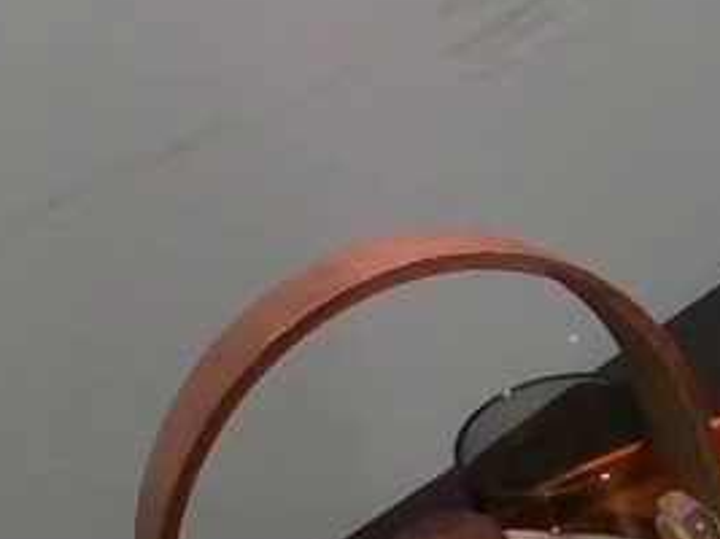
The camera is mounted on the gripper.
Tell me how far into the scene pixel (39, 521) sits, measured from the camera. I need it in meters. 0.434 m.
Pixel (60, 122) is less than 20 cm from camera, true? No.
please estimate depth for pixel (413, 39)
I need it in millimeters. 437 mm.
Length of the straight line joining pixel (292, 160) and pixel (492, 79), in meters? 0.094 m.
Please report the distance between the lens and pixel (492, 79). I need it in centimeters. 45.7 cm.
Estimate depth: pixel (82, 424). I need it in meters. 0.429 m.
